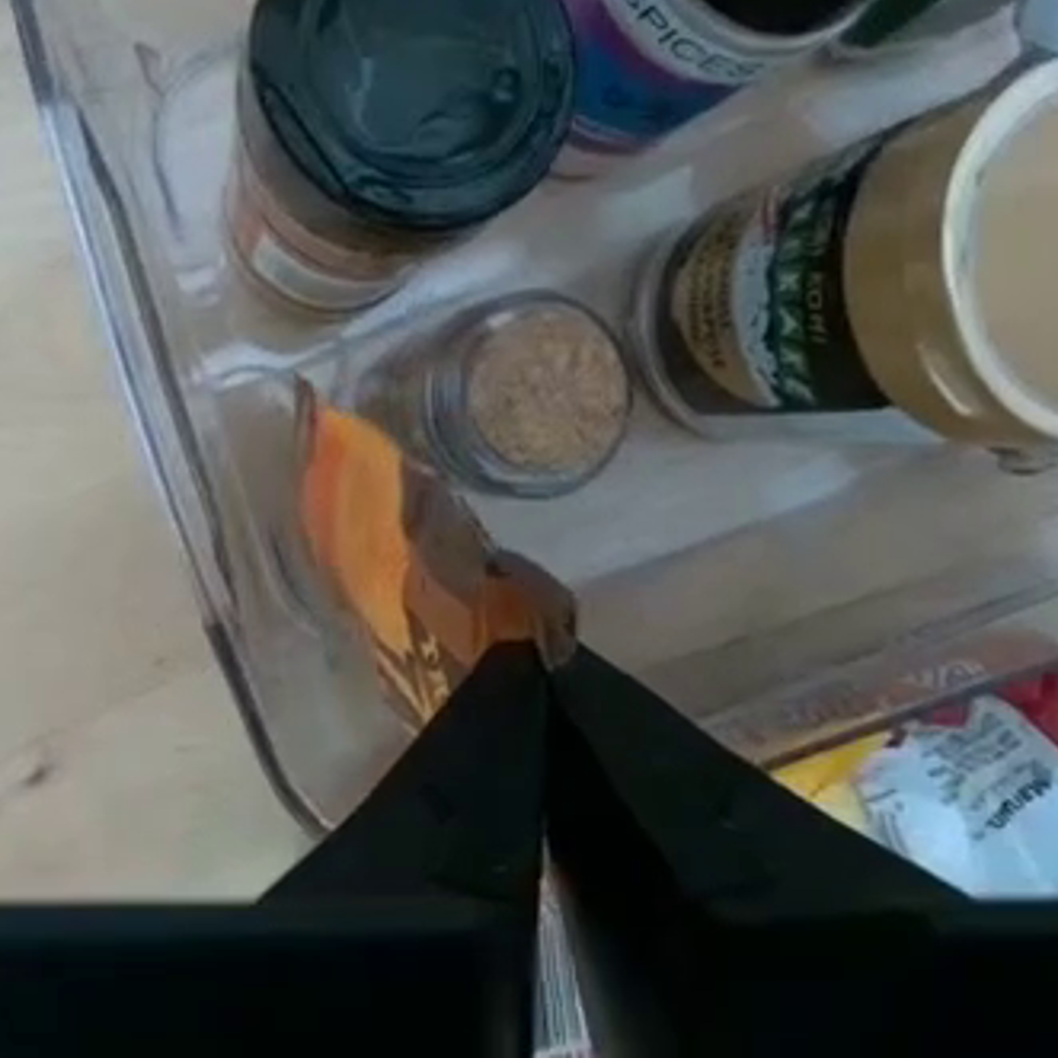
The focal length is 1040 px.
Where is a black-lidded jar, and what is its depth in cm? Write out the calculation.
Position in the image: (404, 84)
Edge pixels: (238, 96), (566, 125)
Size in the image = √((566 - 238)² + (125 - 96)²) = 329 px
True size ≈ 4.3 cm
Distance from the camera = focal length · true size / size in the image = 1040 · 4.3 / 329 = 13.6 cm
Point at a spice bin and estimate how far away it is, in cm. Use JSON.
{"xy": [800, 560], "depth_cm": 26.9}
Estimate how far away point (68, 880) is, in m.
0.233
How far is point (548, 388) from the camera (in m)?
0.189
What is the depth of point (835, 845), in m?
0.063
